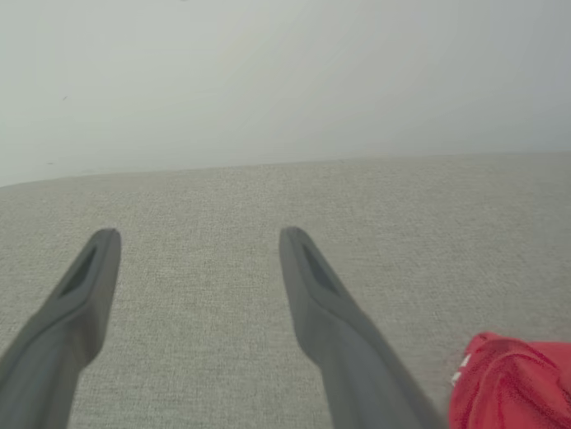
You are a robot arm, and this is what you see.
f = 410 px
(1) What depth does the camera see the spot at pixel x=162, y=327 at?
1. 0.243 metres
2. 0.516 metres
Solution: 1
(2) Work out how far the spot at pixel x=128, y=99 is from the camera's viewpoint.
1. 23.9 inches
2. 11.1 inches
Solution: 1
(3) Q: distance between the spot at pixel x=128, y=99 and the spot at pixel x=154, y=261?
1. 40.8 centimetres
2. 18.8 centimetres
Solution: 1
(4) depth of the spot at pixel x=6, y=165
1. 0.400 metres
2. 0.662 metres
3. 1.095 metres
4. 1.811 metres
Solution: 2
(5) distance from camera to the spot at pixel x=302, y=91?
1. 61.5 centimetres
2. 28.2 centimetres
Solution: 1
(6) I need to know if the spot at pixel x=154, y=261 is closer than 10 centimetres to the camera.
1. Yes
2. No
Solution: 2
